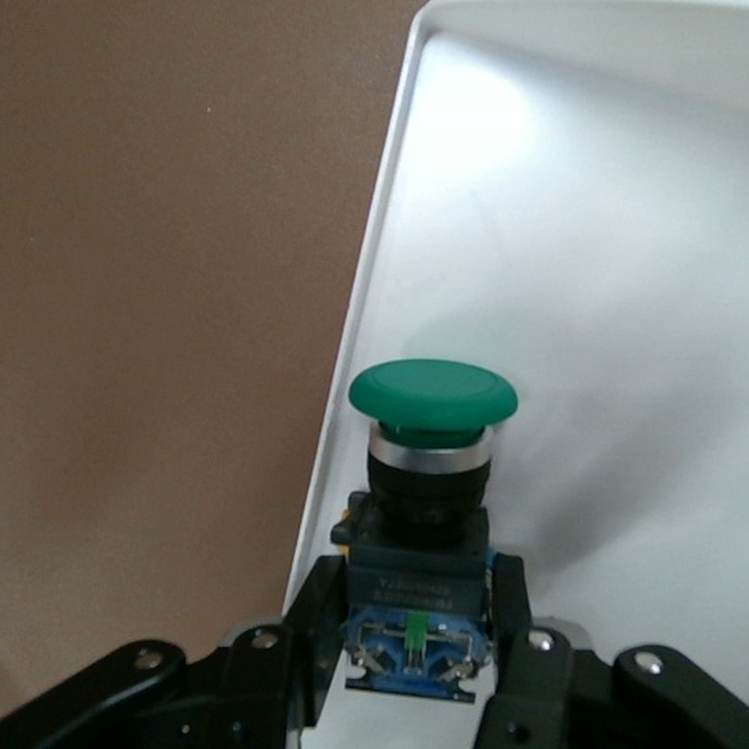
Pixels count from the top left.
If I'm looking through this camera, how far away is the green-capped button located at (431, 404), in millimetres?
Estimated at 142 millimetres.

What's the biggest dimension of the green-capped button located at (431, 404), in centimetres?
About 4.0 centimetres, I think.

